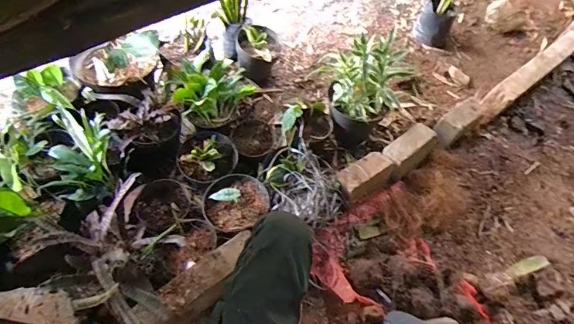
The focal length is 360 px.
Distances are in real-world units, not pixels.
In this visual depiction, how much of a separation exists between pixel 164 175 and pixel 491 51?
5.112ft

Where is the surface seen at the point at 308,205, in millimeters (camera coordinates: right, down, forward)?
(60, 123, 1010)

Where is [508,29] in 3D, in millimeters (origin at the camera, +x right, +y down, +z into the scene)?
(1074, -643, 1740)

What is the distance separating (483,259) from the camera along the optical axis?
1.12 metres

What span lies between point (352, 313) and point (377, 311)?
75 millimetres

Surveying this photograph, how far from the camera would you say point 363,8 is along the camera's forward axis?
1754mm

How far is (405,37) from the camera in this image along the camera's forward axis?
168.9cm

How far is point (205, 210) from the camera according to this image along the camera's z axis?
1011mm

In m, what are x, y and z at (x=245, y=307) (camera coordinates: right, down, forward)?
(-0.058, 0.200, 0.497)

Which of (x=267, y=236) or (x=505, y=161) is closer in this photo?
(x=267, y=236)

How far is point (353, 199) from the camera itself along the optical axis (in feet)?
3.60

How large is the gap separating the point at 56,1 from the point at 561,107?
1.76 m

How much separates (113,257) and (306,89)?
0.94 meters

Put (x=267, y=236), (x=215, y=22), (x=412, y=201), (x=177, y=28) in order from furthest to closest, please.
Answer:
1. (x=215, y=22)
2. (x=177, y=28)
3. (x=412, y=201)
4. (x=267, y=236)

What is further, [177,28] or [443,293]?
[177,28]

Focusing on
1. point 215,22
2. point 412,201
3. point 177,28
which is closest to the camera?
point 412,201

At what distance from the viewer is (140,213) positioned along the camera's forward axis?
1029 millimetres

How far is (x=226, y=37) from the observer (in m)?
1.45

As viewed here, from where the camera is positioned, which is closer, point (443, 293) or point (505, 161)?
point (443, 293)

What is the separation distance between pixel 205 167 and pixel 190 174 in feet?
0.17

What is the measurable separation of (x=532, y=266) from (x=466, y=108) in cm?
54.7

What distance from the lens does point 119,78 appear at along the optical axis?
45.71 inches

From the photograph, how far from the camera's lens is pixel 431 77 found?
1552 millimetres
